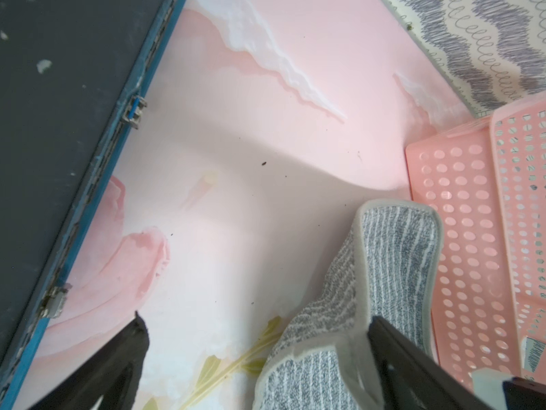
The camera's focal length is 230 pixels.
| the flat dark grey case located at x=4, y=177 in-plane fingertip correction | 9.8 cm to the left, then 5.5 cm up |
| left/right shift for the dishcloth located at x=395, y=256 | 14.0 cm to the right |
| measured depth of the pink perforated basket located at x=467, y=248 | 25.3 cm |
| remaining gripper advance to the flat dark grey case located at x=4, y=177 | 2.0 cm |
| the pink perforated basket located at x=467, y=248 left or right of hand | right |
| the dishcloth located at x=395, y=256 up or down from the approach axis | down |
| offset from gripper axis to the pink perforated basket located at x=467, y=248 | 23.0 cm to the right, then 7.1 cm down |
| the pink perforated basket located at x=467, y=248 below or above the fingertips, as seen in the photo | above |
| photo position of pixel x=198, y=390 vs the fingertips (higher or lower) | lower |
